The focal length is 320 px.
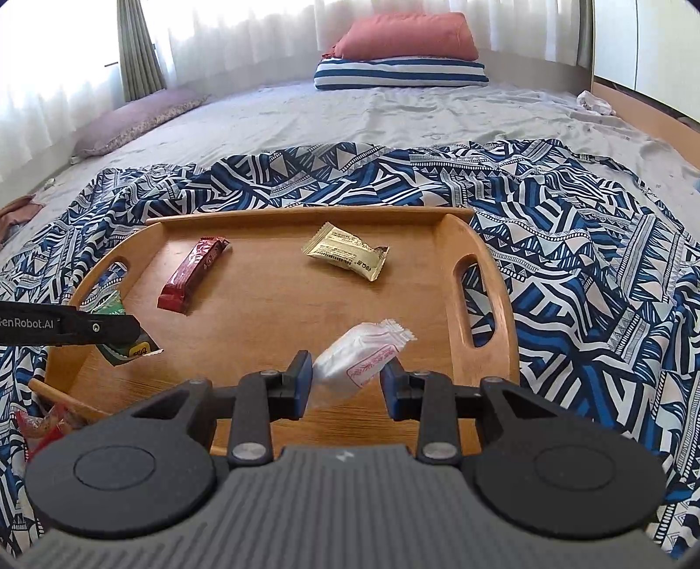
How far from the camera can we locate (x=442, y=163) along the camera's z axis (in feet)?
1.349

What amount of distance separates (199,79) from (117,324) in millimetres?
1745

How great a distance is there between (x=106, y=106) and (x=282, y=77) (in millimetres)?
923

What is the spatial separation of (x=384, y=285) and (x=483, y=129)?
1.629ft

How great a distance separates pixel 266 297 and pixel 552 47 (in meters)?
1.686

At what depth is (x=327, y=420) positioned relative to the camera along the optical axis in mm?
174

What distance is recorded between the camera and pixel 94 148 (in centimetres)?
94.0

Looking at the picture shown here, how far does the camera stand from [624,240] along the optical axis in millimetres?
273

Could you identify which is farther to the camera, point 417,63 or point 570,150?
point 417,63

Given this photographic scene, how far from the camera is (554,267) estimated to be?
0.253 meters

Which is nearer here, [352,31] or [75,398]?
[75,398]

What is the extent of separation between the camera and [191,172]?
51.3 centimetres

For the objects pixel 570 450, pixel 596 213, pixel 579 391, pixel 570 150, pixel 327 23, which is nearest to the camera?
pixel 570 450

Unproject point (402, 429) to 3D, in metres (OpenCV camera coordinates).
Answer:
(0.031, 0.083, 0.166)

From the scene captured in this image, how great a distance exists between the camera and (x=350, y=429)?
0.169m

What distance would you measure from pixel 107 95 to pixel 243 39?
75.2 centimetres

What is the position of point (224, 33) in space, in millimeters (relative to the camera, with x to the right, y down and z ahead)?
(-607, -1230, 1206)

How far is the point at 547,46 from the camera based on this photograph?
1.012 m

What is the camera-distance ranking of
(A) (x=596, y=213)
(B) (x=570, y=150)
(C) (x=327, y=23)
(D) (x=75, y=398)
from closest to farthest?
(D) (x=75, y=398) < (A) (x=596, y=213) < (B) (x=570, y=150) < (C) (x=327, y=23)

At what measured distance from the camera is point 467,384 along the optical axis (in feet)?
0.578

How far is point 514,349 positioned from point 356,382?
0.098 metres

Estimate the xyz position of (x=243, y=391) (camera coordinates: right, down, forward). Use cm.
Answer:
(-2.8, 3.1, 8.3)

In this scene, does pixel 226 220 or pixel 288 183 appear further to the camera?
pixel 288 183
